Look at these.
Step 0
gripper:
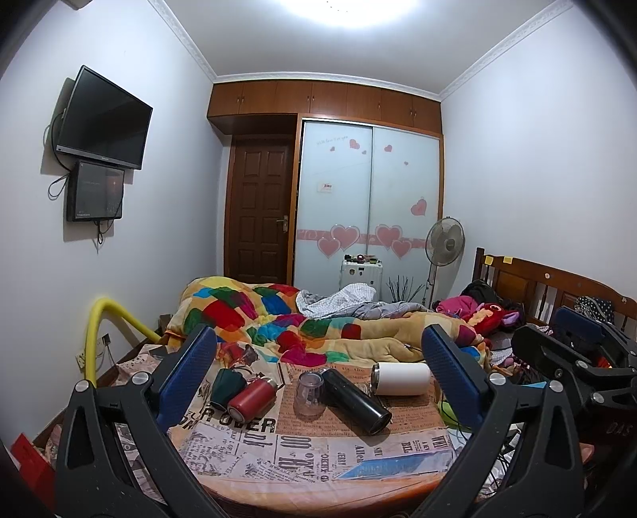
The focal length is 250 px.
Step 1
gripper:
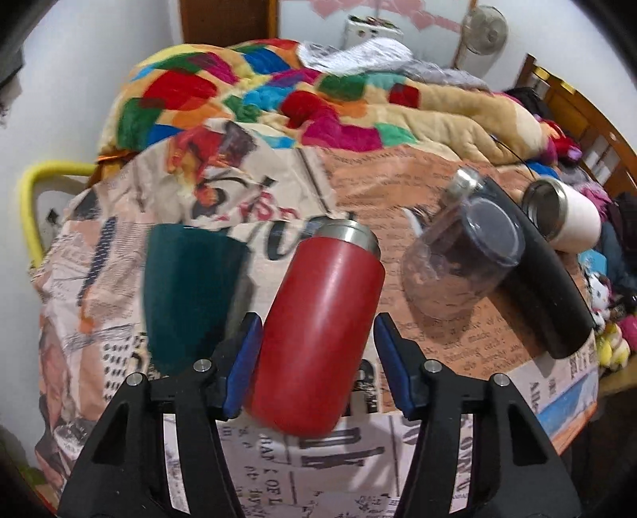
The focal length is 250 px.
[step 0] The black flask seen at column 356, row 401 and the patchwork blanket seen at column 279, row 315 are 78.1 cm apart.
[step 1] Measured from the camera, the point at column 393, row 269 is 19.2 cm away.
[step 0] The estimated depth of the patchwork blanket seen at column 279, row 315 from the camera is 116.7 cm.
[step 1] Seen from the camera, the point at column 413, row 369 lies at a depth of 7.4 cm.
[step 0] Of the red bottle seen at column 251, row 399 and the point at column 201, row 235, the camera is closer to the red bottle seen at column 251, row 399.
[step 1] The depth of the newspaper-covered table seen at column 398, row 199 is 34.9 cm.
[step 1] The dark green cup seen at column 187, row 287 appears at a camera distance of 11.5 cm.
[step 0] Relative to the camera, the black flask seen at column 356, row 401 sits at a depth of 43.5 cm.
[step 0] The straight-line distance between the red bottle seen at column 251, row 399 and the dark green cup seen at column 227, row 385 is 6.3 cm.
